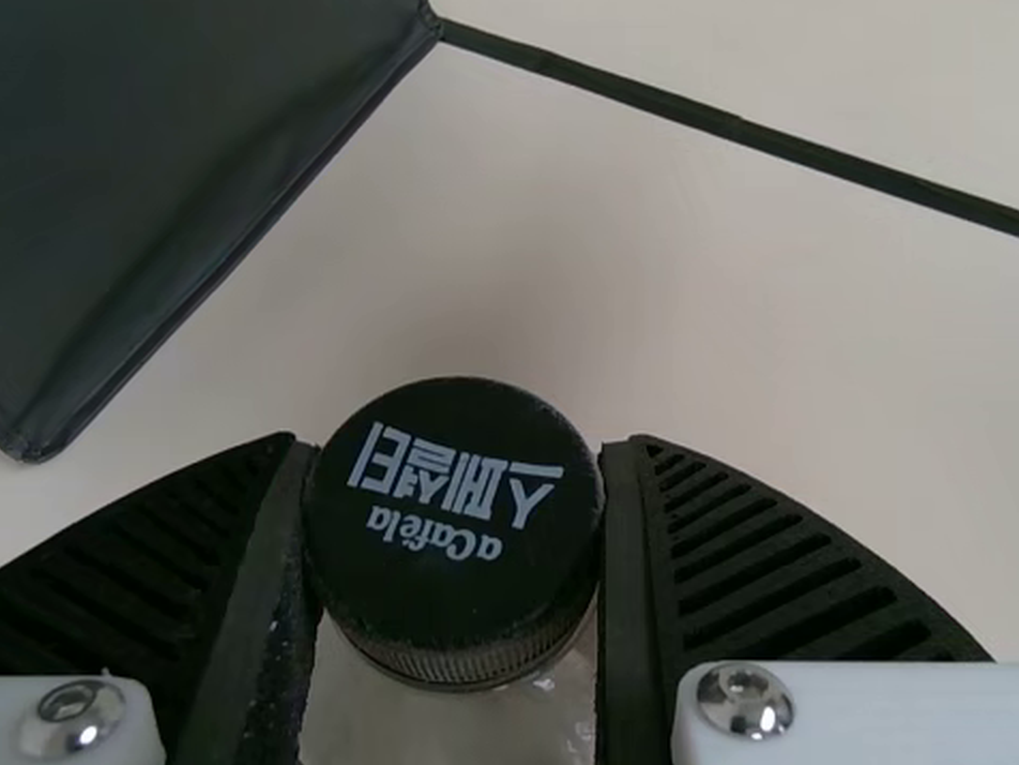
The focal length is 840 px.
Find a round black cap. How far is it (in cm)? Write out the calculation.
Pixel: (457, 500)
Opposite edges: (438, 687), (464, 377)
Size in the image = sqrt((464 - 438)**2 + (687 - 377)**2) = 311 px
Real size ~ 4.2 cm
Depth = focal length * real size / size in the image = 840 * 4.2 / 311 = 11.3 cm
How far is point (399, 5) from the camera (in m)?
0.391
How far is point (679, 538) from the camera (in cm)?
10.1
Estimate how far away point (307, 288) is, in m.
0.342
